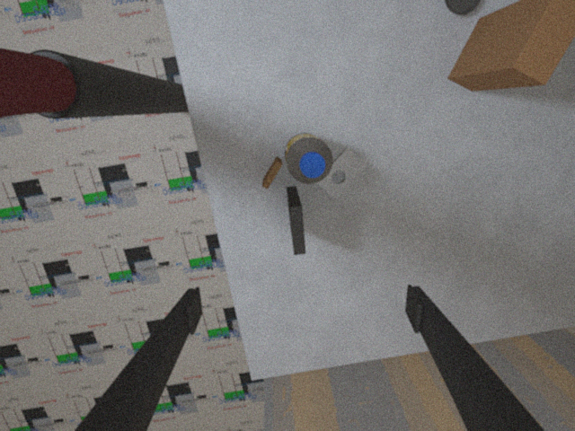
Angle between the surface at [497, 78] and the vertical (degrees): 0
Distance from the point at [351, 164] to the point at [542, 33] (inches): 10.5
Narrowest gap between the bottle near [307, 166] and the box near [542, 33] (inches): 8.0
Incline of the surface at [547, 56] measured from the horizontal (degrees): 0
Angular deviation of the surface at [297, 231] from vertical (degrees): 90
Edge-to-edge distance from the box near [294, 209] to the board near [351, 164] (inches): 1.2
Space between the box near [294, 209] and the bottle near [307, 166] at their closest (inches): 0.8
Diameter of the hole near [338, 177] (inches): 0.8
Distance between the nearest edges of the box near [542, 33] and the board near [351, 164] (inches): 6.6
